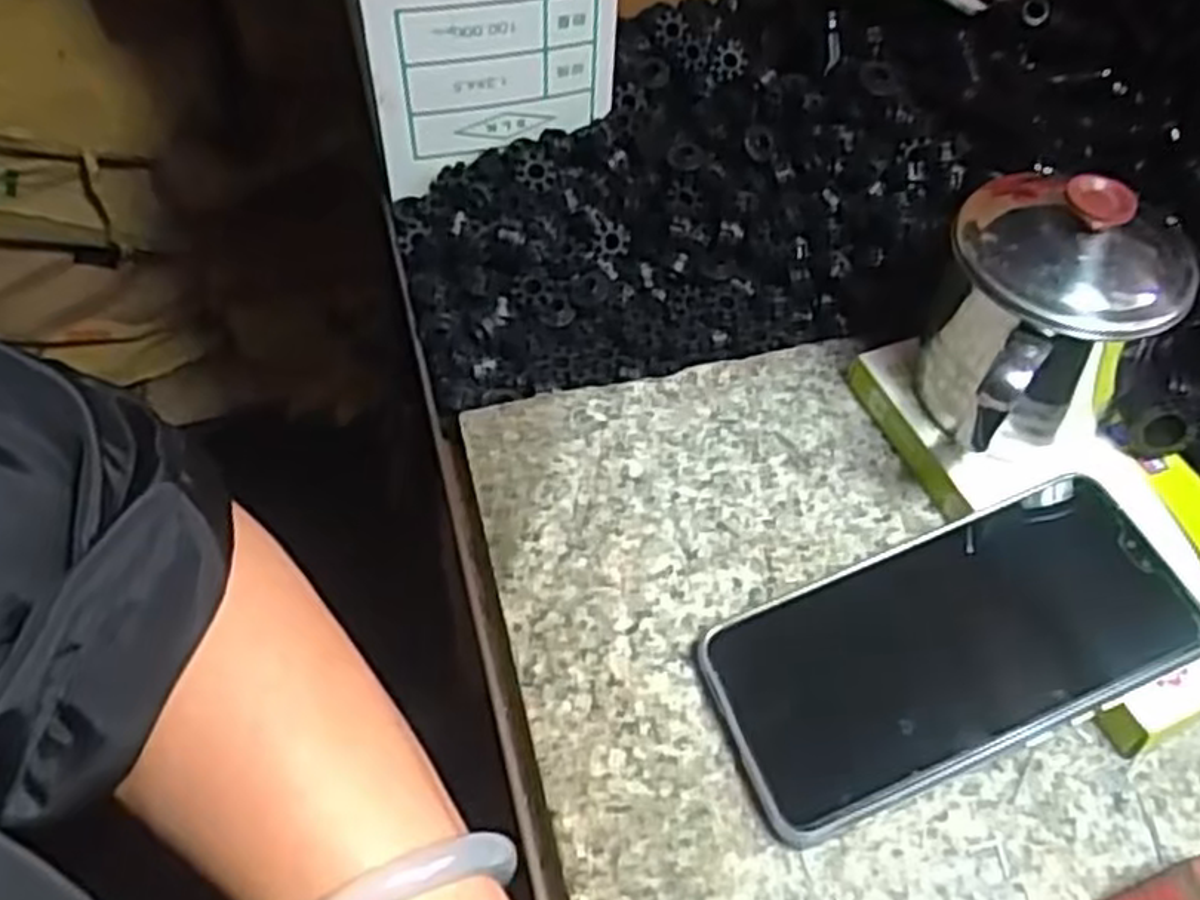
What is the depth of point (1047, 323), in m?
0.324
